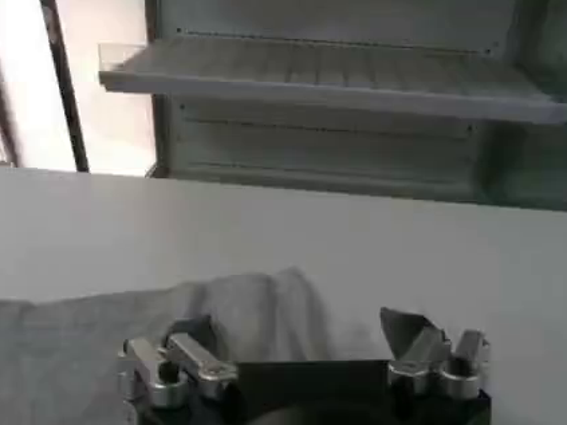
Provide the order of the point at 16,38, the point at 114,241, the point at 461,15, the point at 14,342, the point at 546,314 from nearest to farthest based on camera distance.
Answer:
the point at 14,342 → the point at 546,314 → the point at 114,241 → the point at 461,15 → the point at 16,38

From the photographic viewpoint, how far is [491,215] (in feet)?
1.102

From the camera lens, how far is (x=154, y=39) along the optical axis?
1.187 m

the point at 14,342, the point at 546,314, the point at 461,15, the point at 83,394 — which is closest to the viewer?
the point at 83,394

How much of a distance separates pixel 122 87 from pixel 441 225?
0.753m

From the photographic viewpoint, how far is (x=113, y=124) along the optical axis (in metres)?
1.359

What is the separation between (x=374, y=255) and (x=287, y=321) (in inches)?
3.28

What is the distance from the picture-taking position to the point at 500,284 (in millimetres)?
263

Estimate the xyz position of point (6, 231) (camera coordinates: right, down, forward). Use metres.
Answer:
(-0.182, 0.012, 0.291)

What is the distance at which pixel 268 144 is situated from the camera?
4.193 feet

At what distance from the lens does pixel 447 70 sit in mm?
992

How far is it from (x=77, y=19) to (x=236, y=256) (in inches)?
55.25

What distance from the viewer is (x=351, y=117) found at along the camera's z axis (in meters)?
1.221

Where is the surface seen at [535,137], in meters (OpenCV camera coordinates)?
(0.573, -0.170, 1.002)

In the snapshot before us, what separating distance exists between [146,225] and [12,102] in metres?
1.612

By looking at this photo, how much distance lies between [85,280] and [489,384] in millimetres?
218

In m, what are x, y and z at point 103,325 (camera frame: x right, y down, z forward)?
(-0.090, 0.057, 0.222)

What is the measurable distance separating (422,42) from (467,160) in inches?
13.51

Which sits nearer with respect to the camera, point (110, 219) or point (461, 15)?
point (110, 219)

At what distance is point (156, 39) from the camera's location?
119.7 centimetres

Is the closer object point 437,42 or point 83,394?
point 83,394

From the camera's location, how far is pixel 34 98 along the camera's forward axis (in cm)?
158.1

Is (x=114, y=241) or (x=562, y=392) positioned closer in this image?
(x=562, y=392)
